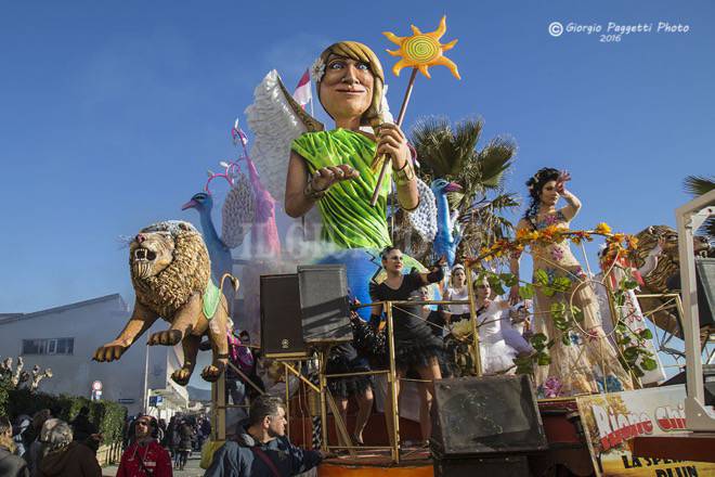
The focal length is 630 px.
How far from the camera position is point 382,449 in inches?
192

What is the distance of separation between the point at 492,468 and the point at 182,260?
4127mm

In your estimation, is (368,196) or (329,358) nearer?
(329,358)

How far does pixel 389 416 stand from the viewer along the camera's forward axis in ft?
16.5

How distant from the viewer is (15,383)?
13977 mm

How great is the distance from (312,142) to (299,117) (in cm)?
118

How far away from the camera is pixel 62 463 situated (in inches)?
177

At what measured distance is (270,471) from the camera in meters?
3.43

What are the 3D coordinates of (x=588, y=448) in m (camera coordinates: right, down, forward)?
(1.32, 1.20, 3.62)

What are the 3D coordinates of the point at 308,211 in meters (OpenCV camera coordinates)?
(-0.57, -0.31, 7.36)

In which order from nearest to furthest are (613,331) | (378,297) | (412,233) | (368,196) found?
(613,331) → (378,297) → (368,196) → (412,233)

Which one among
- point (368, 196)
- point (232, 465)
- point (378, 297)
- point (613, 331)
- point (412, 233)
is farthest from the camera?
point (412, 233)

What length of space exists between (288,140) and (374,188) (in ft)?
5.59

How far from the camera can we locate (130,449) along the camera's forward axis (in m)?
5.40

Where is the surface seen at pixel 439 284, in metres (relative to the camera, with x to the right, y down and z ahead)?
(0.95, 0.54, 7.38)

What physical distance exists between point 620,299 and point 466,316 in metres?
1.54

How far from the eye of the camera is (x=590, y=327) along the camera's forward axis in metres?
5.12

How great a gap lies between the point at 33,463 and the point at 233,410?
86.6 inches

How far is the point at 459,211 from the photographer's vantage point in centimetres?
1346

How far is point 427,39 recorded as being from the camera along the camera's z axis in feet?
20.5

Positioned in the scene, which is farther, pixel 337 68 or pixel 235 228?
pixel 235 228

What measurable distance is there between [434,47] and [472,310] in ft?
9.81

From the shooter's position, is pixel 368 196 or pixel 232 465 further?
pixel 368 196
